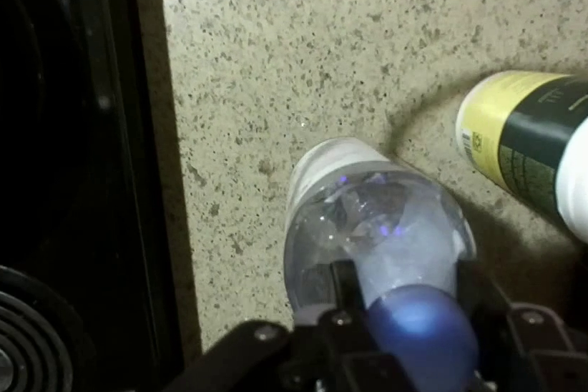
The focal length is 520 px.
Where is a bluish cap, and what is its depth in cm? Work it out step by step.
Position in the image: (423, 340)
Edges: (390, 291), (469, 384)
Span in the image = sqrt((469 - 390)^2 + (384 - 291)^2) = 122 px
Physical span ≈ 3.3 cm
Distance from the camera = focal length * physical span / span in the image = 520 * 3.3 / 122 = 14.1 cm
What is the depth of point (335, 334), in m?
0.12
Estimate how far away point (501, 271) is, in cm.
47.6
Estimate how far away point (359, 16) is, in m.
0.40
